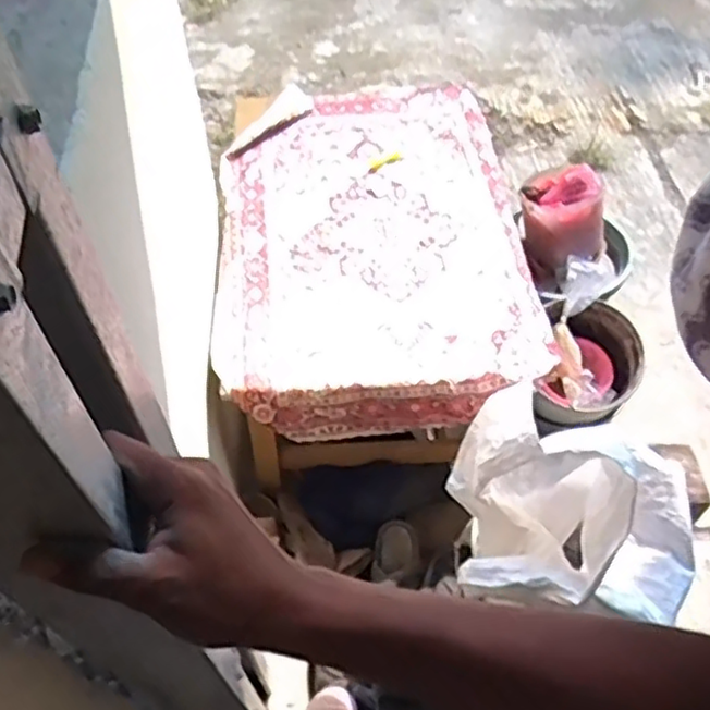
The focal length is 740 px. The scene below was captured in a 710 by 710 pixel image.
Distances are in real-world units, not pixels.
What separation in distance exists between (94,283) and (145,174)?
1.12 m

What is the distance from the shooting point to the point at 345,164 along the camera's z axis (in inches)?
63.13

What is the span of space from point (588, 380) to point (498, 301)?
0.23 metres

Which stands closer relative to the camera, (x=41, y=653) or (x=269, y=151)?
(x=41, y=653)

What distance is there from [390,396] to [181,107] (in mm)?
645

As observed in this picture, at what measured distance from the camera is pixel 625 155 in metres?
2.35

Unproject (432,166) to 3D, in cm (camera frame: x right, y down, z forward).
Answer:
(16.7, -40.4, 159.1)

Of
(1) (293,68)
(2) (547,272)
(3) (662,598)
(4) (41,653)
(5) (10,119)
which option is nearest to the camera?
(5) (10,119)

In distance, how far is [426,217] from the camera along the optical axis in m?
1.47

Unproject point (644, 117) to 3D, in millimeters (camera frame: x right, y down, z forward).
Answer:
(977, -804, 2512)

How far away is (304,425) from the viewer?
1.27m

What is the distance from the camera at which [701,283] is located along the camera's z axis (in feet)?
1.64

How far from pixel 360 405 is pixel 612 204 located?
4.295 ft

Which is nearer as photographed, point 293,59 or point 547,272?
point 547,272

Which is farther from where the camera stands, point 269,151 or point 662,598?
point 269,151

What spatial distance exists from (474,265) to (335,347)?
1.052 ft

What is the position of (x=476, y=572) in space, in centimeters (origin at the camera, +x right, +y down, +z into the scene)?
(16.6, 29.6, 101.4)

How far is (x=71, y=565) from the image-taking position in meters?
0.32

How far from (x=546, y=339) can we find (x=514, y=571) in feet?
1.44

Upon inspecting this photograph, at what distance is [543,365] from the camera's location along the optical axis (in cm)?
121.4

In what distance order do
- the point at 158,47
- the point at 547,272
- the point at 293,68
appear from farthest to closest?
the point at 293,68 → the point at 547,272 → the point at 158,47

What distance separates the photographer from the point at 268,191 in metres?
1.53

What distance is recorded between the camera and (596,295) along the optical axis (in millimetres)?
1469
